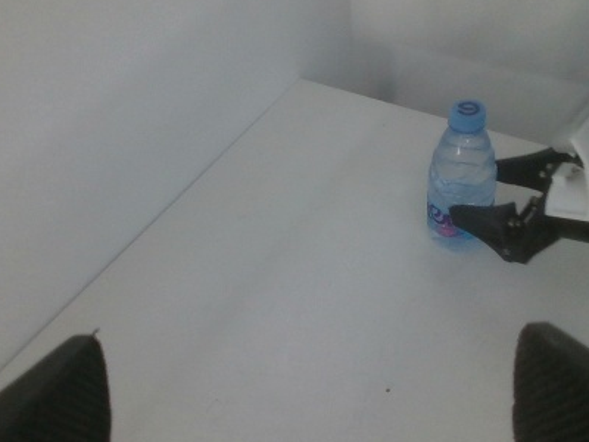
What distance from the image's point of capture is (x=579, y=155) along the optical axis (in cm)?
50.9

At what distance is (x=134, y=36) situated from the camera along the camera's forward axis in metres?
0.671

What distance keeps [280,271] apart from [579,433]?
0.633m

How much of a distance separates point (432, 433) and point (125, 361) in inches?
12.38

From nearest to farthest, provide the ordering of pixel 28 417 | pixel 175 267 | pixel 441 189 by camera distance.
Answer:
pixel 28 417 → pixel 441 189 → pixel 175 267

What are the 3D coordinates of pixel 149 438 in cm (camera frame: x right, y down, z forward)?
(-13.5, 20.2, 62.6)

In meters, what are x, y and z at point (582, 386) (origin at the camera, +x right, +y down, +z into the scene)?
(0.041, 0.023, 0.096)

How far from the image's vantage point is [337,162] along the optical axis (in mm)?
829

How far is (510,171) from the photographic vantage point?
63.6cm

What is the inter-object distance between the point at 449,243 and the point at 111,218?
364 mm

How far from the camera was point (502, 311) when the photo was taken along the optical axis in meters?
0.640

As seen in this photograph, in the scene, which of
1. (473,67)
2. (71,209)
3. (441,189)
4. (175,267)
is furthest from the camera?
(473,67)

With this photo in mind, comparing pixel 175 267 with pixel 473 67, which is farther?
pixel 473 67

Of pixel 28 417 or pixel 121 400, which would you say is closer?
pixel 28 417

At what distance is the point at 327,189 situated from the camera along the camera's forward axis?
31.51 inches

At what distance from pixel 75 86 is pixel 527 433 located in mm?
598

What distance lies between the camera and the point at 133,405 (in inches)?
25.67

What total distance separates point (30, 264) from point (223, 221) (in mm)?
227

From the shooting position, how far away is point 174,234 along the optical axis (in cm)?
79.8

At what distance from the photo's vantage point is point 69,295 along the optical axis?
718mm

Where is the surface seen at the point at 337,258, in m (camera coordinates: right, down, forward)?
(0.047, 0.041, 0.723)

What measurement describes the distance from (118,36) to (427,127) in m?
0.393
